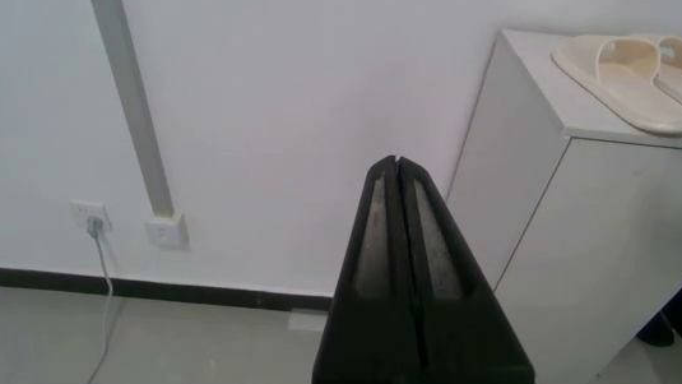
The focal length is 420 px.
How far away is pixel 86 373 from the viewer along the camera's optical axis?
0.992 m

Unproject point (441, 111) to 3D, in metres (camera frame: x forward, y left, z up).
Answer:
(0.753, -0.184, 0.148)

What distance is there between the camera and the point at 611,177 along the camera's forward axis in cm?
46.2

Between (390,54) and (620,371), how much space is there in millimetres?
933

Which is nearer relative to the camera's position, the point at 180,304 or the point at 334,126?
the point at 334,126

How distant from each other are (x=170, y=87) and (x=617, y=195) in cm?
71.0

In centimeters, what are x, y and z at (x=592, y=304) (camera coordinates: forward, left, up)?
(63.5, -39.4, -17.6)

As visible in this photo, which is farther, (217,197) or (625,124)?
(217,197)

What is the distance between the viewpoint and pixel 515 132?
55.2cm

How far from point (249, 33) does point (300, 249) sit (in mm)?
499

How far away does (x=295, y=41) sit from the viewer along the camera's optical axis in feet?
2.263

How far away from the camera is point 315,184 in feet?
2.850

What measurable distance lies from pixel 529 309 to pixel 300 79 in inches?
21.09

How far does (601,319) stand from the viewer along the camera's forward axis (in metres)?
0.665

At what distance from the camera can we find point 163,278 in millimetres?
1072

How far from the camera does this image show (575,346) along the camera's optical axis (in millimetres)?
732

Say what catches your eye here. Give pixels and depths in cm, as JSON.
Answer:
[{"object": "door", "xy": [620, 248], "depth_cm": 54.3}]

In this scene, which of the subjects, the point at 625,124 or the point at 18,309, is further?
the point at 18,309
